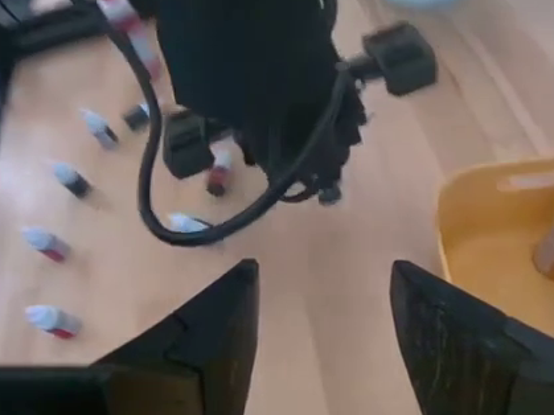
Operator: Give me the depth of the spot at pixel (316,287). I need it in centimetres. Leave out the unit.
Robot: 33.8
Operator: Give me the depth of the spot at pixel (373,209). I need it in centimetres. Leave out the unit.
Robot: 36.4
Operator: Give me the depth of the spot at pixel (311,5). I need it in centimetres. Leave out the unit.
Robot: 14.9
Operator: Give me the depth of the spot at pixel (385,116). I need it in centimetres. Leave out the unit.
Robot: 41.4
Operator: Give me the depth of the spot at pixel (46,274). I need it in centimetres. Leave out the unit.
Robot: 40.3
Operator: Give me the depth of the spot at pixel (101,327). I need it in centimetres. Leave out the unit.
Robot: 36.2
